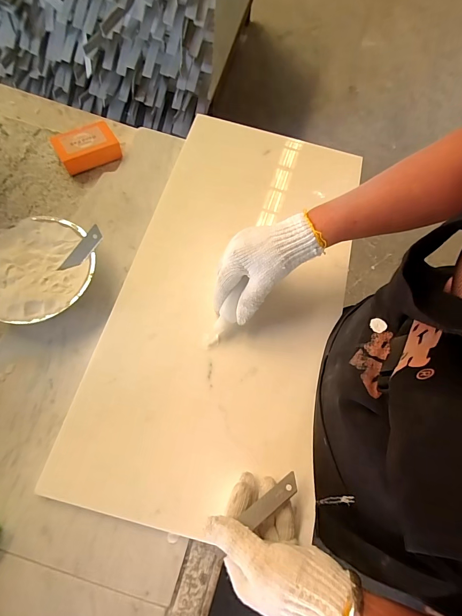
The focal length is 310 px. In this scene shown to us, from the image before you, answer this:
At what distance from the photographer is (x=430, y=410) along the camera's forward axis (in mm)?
161

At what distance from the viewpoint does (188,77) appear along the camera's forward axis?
127.5 cm

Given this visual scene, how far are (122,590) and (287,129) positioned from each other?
6.913 ft

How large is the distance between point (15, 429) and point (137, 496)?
0.537 feet

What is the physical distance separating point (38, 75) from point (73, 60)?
0.187 metres

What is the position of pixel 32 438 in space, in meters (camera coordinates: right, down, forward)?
(-0.231, 0.152, 0.361)

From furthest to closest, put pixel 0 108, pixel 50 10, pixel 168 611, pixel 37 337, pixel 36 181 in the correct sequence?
pixel 50 10
pixel 0 108
pixel 36 181
pixel 37 337
pixel 168 611

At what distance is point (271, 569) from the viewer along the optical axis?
0.260 m

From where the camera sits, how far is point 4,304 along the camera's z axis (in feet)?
1.212

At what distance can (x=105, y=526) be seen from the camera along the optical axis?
338 millimetres

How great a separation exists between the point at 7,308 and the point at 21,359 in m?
0.067

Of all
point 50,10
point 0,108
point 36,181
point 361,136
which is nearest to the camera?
point 36,181

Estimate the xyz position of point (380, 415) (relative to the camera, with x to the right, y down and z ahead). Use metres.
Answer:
(0.128, 0.092, 0.265)

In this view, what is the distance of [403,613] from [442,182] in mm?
392

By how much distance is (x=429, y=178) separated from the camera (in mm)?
321

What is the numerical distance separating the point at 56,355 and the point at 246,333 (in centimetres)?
24.4

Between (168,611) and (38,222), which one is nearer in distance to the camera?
(168,611)

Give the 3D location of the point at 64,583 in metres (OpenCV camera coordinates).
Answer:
(-0.169, 0.280, 0.316)

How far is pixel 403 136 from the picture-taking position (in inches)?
73.99

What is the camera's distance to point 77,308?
0.413 m

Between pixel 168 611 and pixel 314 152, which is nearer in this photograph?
pixel 168 611

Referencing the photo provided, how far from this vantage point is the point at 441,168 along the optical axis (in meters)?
0.314

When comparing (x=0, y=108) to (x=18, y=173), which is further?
(x=0, y=108)
